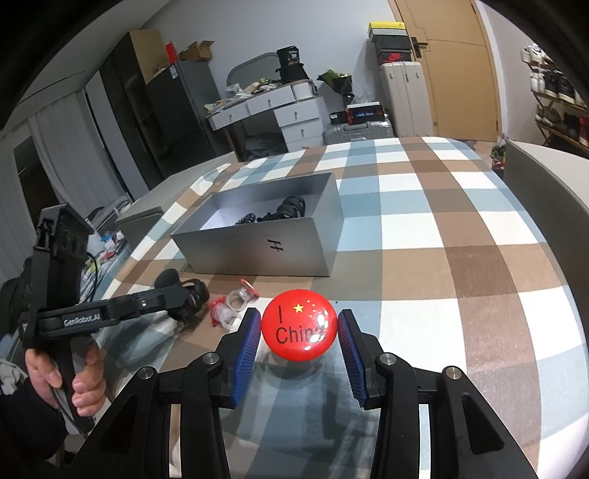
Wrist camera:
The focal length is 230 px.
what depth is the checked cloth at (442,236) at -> Approximately 20.1 cm.
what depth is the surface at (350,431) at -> Approximately 10.4 cm.
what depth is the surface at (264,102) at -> Approximately 144.9 cm.
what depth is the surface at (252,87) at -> Approximately 148.3 cm.
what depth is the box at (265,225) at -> Approximately 18.7 cm.
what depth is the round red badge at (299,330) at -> Approximately 11.7 cm.
